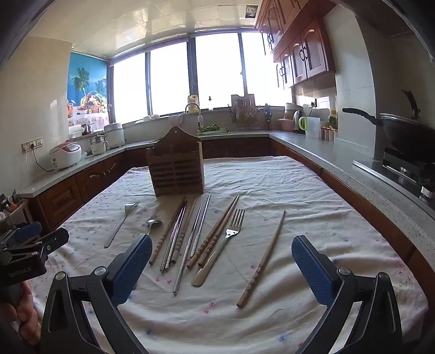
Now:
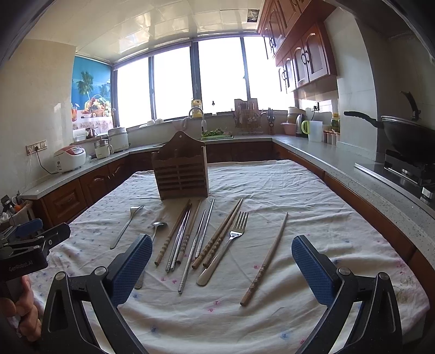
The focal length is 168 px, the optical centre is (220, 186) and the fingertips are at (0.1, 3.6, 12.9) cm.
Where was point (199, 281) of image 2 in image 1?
[195, 282]
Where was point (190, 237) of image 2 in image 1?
[185, 235]
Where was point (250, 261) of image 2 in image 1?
[246, 261]
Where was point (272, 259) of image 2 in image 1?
[270, 259]
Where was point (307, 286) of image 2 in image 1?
[306, 286]
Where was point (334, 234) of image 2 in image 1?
[333, 233]
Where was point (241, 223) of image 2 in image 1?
[237, 221]
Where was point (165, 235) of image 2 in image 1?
[160, 233]
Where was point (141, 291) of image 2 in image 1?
[136, 292]
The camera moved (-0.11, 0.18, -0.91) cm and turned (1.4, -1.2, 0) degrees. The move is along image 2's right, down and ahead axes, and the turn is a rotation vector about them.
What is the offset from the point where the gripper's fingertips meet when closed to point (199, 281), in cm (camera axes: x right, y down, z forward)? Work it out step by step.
Same point in image 1: (195, 282)
Lens distortion: too large to triangulate
Depth by eye ≈ 20.1 cm
Right of the camera ≈ -2.8 cm
Down from the camera ≈ 12.8 cm
From the fingertips = (right, down, depth) - fingertips = (-2.8, 12.8, 20.1) - (0.1, 3.6, 12.9) = (-2.9, 9.2, 7.2) cm
Would the fingertips close on that exact spot? no
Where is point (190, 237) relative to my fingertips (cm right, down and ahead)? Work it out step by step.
Same point in image 1: (185, 235)
Lens distortion: small
With the camera's turn undone = (185, 235) rotated by (-1.4, 1.2, 0) degrees = (188, 239)
Shift in x = 188 - 190 = -2 px, too small to triangulate
Depth by eye ≈ 30.1 cm
Right of the camera ≈ -5.6 cm
Down from the camera ≈ 9.3 cm
From the fingertips = (right, down, depth) - fingertips = (-5.6, 9.3, 30.1) - (0.1, 3.6, 12.9) = (-5.7, 5.7, 17.2) cm
Would the fingertips close on that exact spot? no
